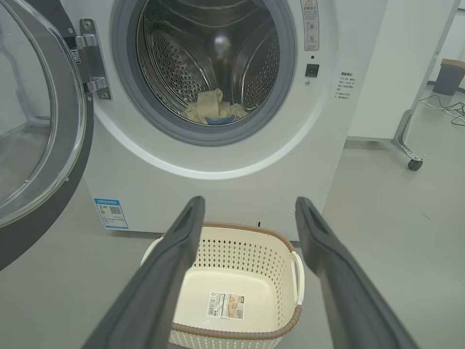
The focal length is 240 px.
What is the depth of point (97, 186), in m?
0.567
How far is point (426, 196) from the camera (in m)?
0.935
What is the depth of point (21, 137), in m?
0.299
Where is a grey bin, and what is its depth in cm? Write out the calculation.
Position in the image: (452, 76)
Endpoints: (439, 74), (461, 81)
Apparent span = √((461 − 439)² + (81 − 74)²) = 23 px
Physical span ≈ 25.2 cm
Depth = focal length × physical span ÷ apparent span = 240 × 25.2 ÷ 23 = 263.0 cm
